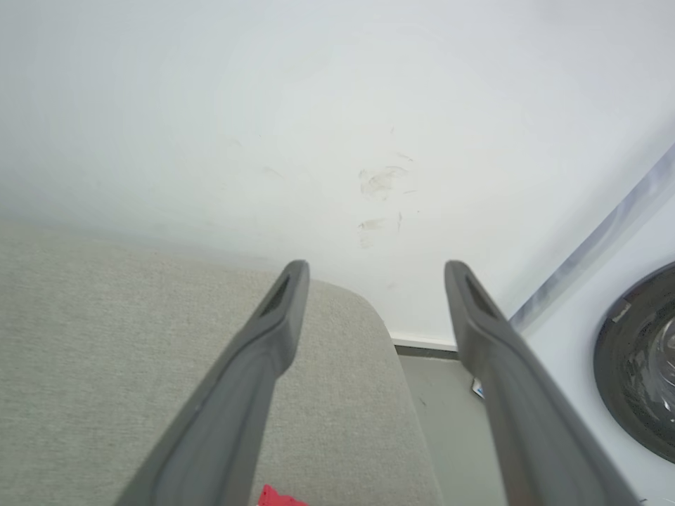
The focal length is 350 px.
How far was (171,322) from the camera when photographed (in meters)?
0.371

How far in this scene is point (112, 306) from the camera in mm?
366

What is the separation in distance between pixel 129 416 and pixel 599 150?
0.779 metres

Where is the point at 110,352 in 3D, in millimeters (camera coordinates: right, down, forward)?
(-200, 88, 319)

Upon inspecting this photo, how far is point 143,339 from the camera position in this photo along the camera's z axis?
1.123ft

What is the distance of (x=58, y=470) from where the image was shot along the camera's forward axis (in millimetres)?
236

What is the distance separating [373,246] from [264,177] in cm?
23.2

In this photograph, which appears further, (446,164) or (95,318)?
(446,164)

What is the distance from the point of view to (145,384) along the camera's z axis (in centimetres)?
30.5

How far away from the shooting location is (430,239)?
65.7cm

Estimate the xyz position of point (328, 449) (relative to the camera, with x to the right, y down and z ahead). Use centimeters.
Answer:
(-0.8, 17.7, 31.1)

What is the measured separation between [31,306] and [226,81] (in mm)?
341

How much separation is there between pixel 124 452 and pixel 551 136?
27.49 inches

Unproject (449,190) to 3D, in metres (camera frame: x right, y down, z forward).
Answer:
(0.201, -0.113, 0.601)

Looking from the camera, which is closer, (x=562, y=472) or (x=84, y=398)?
(x=562, y=472)

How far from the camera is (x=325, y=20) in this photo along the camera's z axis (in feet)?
1.456

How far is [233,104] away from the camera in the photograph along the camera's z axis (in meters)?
0.489

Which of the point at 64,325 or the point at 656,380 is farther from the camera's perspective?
the point at 656,380

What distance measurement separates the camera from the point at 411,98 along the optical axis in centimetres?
50.7

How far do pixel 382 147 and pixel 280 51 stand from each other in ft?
0.652

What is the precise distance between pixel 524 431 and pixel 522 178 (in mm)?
645

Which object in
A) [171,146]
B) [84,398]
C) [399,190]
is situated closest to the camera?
[84,398]

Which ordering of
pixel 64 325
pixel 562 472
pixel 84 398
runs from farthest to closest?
pixel 64 325
pixel 84 398
pixel 562 472
